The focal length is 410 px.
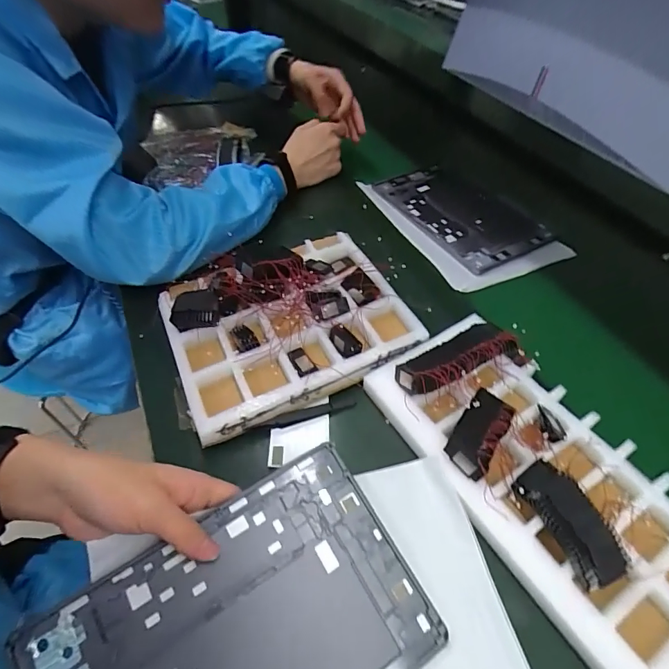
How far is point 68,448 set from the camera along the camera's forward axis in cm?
30.5

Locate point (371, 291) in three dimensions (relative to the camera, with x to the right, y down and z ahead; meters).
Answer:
(0.042, -0.050, 0.472)

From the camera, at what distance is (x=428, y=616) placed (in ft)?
0.994

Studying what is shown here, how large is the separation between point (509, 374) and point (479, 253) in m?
0.232

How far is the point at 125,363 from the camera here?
647mm

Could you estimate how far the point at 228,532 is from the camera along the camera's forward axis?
1.052 feet

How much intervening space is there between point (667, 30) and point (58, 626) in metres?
0.820

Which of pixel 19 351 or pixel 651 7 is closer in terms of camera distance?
pixel 651 7

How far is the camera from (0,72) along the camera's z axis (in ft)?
1.200

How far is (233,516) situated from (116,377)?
441 millimetres

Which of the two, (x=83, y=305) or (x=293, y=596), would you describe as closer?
(x=293, y=596)

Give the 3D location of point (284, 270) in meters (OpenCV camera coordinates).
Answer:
(-0.057, -0.074, 0.476)

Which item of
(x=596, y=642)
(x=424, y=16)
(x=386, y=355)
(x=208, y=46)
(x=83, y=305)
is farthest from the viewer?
(x=424, y=16)

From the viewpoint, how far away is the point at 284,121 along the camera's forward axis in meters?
0.734

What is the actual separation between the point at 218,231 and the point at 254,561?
15.16 inches

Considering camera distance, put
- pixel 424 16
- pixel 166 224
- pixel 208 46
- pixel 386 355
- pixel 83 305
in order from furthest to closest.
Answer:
pixel 424 16 → pixel 208 46 → pixel 83 305 → pixel 166 224 → pixel 386 355

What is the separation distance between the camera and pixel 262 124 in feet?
2.489

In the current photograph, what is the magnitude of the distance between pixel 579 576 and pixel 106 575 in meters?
0.340

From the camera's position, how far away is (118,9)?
42.8 centimetres

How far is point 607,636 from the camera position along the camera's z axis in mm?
281

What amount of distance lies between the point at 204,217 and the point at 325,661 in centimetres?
46.8

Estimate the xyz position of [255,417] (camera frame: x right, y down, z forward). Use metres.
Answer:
(-0.075, 0.079, 0.394)

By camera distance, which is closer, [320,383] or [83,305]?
[320,383]
